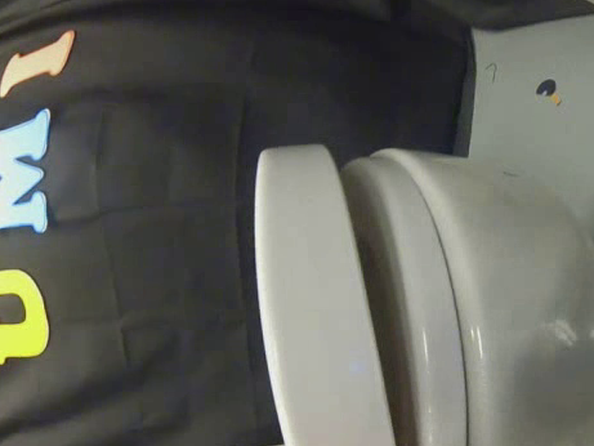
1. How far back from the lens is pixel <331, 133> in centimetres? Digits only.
99.8
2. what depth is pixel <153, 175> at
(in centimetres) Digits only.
101.9
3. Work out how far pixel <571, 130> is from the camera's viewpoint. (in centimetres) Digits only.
50.9
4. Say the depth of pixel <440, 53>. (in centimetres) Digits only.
97.4
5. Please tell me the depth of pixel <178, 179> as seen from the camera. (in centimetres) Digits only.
102.0
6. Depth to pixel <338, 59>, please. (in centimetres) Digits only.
97.5
